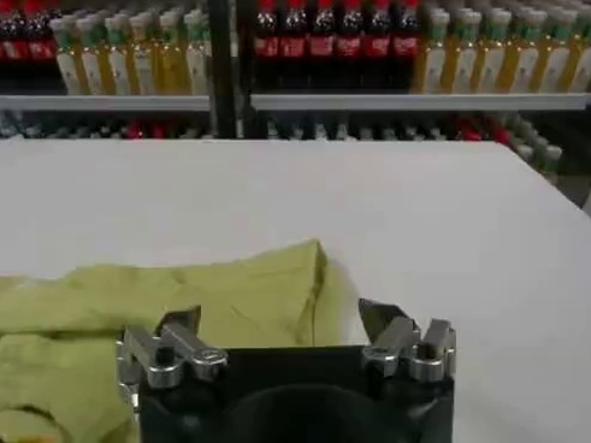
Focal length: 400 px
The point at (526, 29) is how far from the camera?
39.4 inches.
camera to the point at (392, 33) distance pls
39.9 inches.
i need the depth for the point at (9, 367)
10.2 inches.
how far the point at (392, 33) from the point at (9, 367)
41.0 inches.
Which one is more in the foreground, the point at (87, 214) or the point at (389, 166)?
The point at (87, 214).
